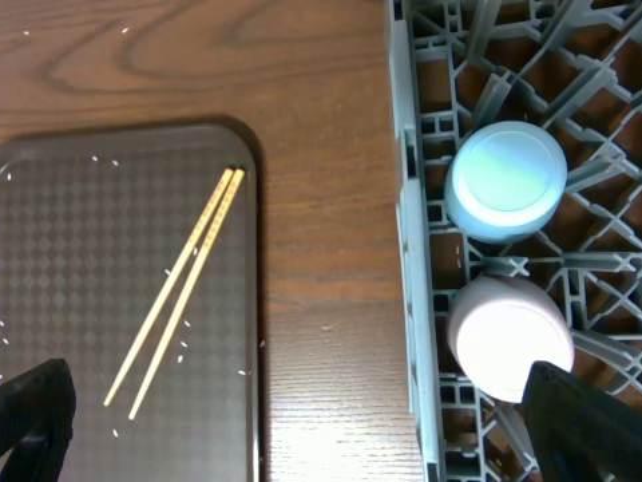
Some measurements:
What's the distance from my viewpoint to the spot at column 34, row 178?
A: 16.2 in B: 10.7 in
Answer: A
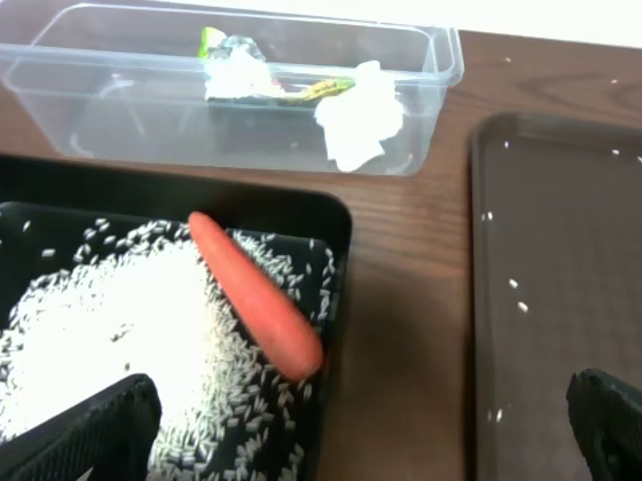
What's the distance from my viewpoint to the spot at column 591, row 328?
A: 10.5 in B: 17.1 in C: 27.8 in
Answer: A
